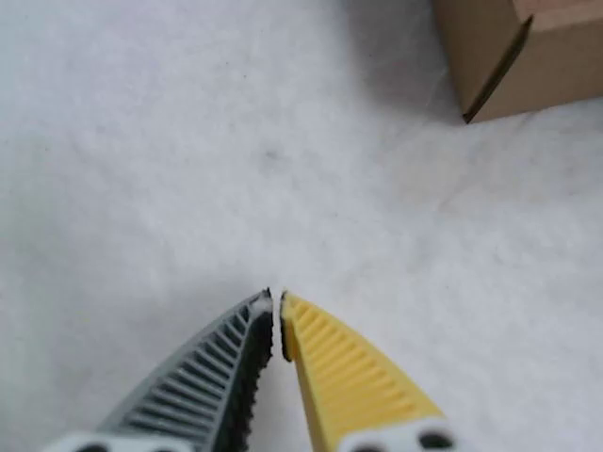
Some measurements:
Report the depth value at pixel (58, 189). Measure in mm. Close to 180 millimetres.
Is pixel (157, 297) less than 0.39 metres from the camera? Yes
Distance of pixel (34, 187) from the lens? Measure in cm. I'd estimate 18.1 centimetres.
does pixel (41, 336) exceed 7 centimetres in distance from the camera Yes
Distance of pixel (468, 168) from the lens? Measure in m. Its depth is about 0.166 metres.
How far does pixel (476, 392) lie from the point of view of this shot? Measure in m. Close to 0.151 metres.
